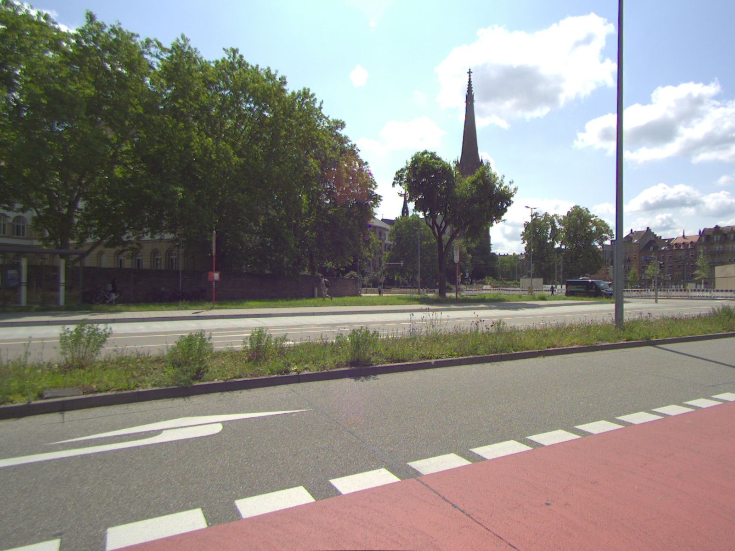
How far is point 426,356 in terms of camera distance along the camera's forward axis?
25.6 ft

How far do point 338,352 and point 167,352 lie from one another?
8.63 feet

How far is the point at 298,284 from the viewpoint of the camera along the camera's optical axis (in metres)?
46.3

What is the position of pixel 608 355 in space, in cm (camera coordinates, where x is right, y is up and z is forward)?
(468, -150, 876)

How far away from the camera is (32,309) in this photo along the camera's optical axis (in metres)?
18.4

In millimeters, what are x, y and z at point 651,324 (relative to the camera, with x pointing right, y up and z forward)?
(7413, -1232, 11798)

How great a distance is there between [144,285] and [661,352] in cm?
3093

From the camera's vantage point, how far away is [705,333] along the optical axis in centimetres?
1216

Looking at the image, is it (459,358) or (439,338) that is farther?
(439,338)

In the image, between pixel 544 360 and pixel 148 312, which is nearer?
pixel 544 360

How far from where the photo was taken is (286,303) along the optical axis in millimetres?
23277

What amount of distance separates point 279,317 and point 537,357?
11.9 metres

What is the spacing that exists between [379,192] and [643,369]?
40.8 m

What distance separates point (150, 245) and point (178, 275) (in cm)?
2031

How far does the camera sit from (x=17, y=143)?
810 inches

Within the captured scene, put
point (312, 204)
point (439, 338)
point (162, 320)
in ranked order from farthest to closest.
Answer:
point (312, 204), point (162, 320), point (439, 338)

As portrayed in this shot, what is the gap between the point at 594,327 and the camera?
11107 millimetres

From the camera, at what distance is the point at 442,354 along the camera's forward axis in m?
7.83

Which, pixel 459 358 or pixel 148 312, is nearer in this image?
pixel 459 358

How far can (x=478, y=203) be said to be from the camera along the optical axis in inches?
1340

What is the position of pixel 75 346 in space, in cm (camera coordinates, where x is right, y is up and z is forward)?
(-419, -98, 648)

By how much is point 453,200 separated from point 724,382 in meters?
28.0

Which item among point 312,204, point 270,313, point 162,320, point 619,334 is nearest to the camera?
point 619,334
